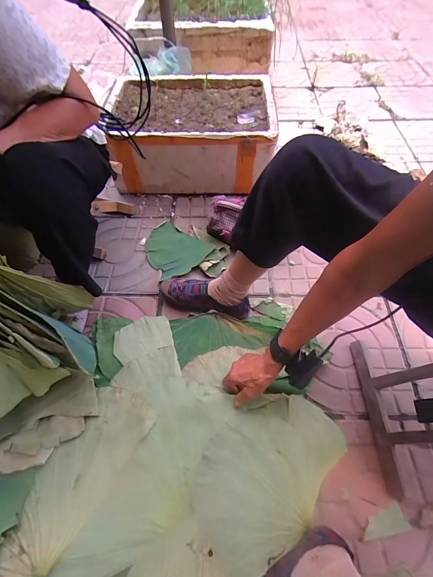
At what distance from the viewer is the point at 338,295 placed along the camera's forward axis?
0.39 metres

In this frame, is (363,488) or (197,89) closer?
(363,488)

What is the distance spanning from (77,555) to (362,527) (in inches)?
19.74

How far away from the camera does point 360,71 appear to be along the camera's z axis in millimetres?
1358

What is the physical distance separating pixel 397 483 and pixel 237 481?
312mm

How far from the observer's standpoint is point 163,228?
0.91 meters

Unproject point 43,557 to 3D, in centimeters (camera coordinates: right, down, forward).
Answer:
(-28.3, 44.1, 46.7)

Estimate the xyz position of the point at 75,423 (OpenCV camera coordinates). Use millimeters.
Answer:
(-284, 271, 576)

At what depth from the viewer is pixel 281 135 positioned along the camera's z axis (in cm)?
115.5

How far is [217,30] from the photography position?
3.120ft

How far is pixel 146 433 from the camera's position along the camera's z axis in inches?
22.16

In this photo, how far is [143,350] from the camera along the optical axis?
2.201 feet

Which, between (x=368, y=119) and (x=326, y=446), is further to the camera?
(x=368, y=119)

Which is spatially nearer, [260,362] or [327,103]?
[260,362]

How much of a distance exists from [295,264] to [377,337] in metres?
0.29

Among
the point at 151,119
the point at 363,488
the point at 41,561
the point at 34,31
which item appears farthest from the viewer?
the point at 151,119

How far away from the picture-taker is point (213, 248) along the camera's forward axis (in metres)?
0.83

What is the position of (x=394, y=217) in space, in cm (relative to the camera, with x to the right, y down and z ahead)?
(19.8, -7.9, 31.8)

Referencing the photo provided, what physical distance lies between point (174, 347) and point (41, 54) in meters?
0.58

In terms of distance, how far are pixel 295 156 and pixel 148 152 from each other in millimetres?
577

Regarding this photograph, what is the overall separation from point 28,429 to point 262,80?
1.16 metres

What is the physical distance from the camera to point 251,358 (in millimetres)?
552

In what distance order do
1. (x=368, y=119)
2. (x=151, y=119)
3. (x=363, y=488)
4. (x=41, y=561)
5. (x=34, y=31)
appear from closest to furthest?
(x=34, y=31), (x=41, y=561), (x=363, y=488), (x=151, y=119), (x=368, y=119)
